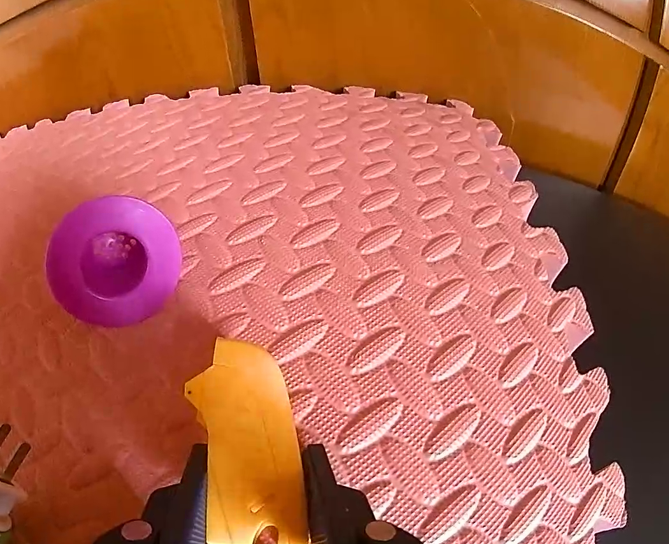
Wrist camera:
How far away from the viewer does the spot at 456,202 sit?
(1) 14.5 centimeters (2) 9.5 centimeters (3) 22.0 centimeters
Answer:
(3)
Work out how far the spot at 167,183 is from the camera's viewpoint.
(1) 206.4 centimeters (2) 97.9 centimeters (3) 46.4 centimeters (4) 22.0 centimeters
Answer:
(4)
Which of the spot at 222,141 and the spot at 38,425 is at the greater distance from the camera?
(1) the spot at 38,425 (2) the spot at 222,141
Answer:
(2)
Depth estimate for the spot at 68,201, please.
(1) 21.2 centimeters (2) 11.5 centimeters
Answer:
(1)
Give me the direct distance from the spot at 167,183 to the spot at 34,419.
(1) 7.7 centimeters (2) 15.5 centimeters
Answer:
(2)
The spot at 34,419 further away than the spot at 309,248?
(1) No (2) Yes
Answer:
(1)
